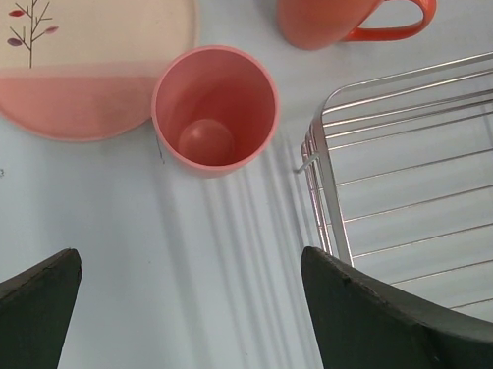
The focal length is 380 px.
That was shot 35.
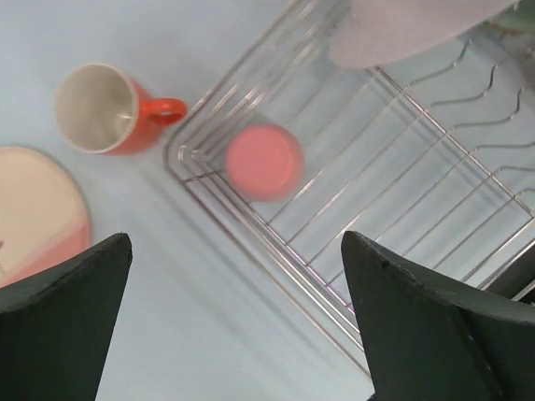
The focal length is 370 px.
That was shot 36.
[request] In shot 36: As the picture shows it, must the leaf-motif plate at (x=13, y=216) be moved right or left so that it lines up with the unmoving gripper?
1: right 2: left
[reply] 1
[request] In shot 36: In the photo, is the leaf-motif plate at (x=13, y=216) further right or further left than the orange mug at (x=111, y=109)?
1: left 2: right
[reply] 1
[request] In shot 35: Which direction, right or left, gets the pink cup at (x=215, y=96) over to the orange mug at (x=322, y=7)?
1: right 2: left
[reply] 1
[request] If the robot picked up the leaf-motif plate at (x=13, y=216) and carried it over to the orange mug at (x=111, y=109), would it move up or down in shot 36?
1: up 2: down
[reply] 1
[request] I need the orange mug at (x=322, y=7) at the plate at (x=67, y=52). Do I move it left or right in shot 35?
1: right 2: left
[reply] 2
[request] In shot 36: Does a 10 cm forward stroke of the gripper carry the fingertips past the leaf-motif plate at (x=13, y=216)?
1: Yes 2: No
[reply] 2
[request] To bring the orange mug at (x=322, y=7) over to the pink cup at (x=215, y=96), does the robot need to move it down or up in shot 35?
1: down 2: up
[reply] 1
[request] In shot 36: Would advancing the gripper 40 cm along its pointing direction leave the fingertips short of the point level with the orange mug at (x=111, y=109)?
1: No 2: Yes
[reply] 1
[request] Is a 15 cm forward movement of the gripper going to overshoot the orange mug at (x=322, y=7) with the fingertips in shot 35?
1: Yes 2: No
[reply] 2
